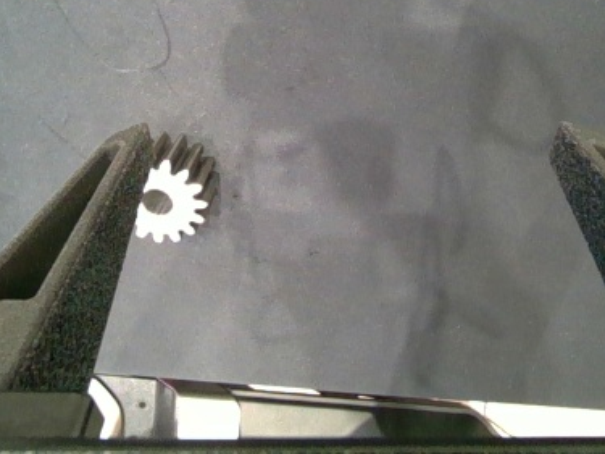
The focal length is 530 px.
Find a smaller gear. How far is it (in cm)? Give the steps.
Location: (179, 188)
Opposite edges: (168, 238), (190, 147)
Apparent size = √((190 − 168)² + (238 − 147)²) = 94 px
True size ≈ 4.8 cm
Distance = focal length × true size / apparent size = 530 × 4.8 / 94 = 27.1 cm
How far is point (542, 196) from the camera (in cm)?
28.1
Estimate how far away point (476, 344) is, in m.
0.336
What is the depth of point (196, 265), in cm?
31.8
